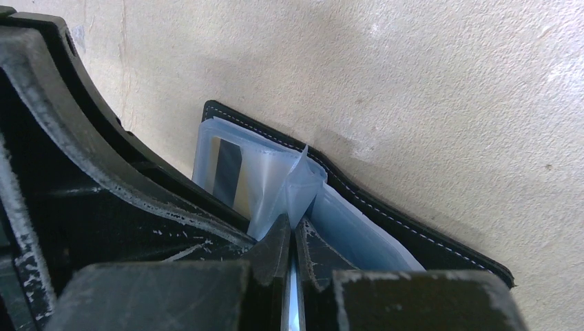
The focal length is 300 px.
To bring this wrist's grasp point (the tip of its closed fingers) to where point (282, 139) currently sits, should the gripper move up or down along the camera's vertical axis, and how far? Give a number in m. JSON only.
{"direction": "up", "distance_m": 0.040}

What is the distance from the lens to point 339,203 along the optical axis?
127mm

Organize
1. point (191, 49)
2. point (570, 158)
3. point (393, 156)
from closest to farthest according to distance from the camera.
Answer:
point (570, 158), point (393, 156), point (191, 49)

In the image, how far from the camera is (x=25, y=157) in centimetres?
6.7

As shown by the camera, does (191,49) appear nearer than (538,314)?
No

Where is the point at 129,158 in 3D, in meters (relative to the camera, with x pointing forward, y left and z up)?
(0.111, 0.063, 0.004)

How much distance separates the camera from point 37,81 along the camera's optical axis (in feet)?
0.198

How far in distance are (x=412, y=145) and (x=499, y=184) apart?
0.033 m

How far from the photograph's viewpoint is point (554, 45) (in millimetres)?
89

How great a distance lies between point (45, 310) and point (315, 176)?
3.92 inches

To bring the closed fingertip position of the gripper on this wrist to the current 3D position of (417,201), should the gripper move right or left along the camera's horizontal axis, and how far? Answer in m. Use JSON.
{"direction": "right", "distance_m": 0.051}

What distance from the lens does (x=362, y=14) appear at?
113 mm

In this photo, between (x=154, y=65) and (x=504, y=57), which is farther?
(x=154, y=65)

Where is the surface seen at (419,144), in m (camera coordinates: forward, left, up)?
(0.116, -0.047, 0.010)

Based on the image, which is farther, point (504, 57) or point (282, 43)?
point (282, 43)

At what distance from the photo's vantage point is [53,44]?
0.291 feet

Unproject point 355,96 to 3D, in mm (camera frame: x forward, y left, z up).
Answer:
(123, -24, 30)

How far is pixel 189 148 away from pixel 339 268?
13.5 centimetres

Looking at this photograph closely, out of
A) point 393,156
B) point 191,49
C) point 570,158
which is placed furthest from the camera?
point 191,49

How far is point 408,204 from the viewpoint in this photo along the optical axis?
126mm

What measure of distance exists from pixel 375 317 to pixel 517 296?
4.71 inches

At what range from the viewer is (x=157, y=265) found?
0.108ft

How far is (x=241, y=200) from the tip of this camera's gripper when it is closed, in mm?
30

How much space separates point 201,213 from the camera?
116mm

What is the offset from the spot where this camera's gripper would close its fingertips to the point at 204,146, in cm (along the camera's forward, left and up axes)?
(1.2, 4.8, 3.9)

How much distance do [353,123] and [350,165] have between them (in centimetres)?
1.9
